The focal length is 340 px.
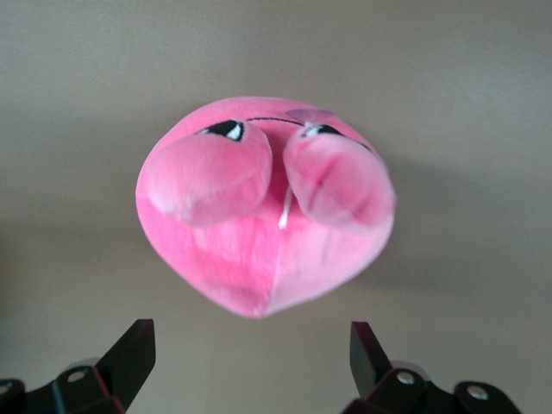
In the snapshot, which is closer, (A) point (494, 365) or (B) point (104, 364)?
(B) point (104, 364)

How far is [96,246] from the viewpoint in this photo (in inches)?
13.12

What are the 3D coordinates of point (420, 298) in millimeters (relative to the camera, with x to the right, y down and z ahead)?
(148, 94, 346)

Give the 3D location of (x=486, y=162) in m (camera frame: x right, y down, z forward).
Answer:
(0.191, -0.042, 0.305)

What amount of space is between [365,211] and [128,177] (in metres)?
0.253

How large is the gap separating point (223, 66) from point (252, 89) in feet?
0.099

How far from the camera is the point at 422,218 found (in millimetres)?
321

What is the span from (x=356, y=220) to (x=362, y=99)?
0.622 ft

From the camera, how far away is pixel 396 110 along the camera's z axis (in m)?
0.293

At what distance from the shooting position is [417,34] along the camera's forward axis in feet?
0.901

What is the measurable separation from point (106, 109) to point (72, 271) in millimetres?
171

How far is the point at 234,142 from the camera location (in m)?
0.134

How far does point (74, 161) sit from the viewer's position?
309mm

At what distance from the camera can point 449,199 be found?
0.315 m

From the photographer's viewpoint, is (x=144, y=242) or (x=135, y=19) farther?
(x=144, y=242)

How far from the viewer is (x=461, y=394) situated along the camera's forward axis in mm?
96

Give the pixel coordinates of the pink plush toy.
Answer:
(264, 203)

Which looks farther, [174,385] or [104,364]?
[174,385]
